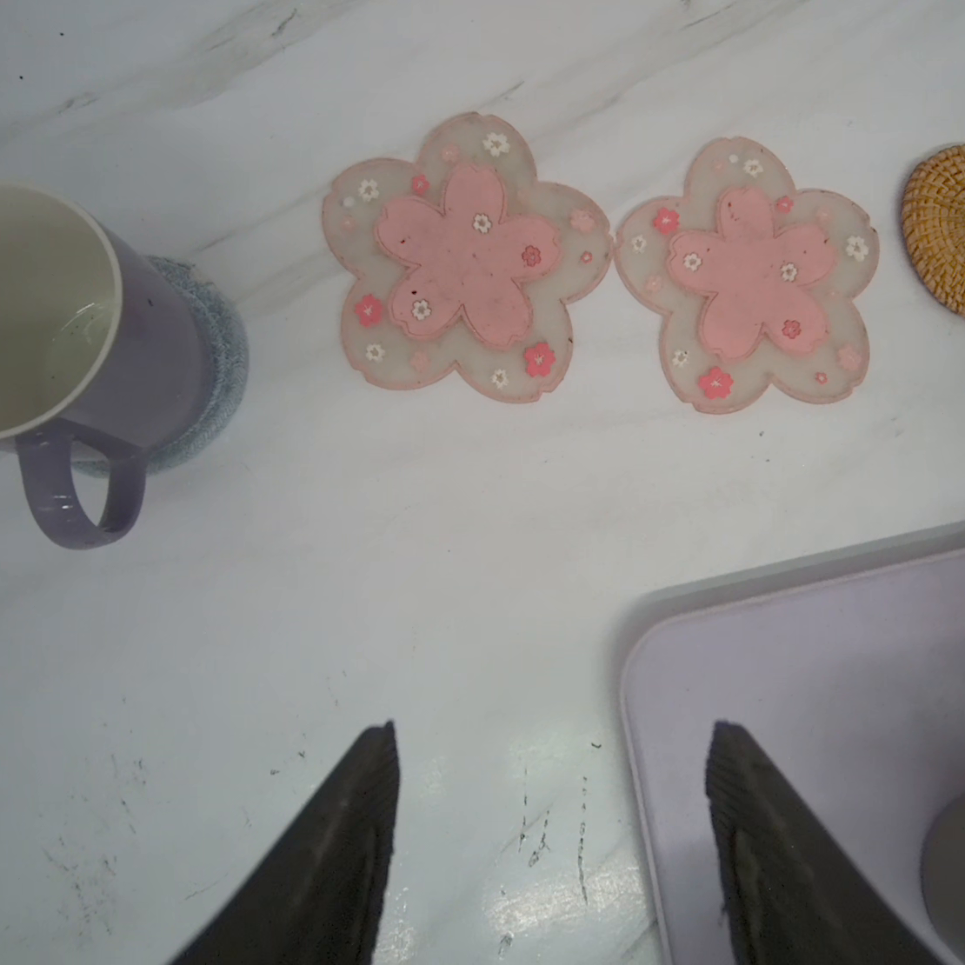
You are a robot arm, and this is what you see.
left or right to line up w/ the lavender mug at pixel (22, 340)? Reply in plain English.
The lateral correction needed for the lavender mug at pixel (22, 340) is to the left.
how much further forward from fingertips to the lavender mug at pixel (22, 340)
Reply in plain English.
Counting only the direction the gripper points, the lavender mug at pixel (22, 340) is ahead of the jaw tips by 185 mm.
Forward gap along the approach axis between gripper tips and the grey-blue knitted coaster at pixel (219, 322)? Reply in plain English.
The approach depth from the fingertips to the grey-blue knitted coaster at pixel (219, 322) is about 223 mm.
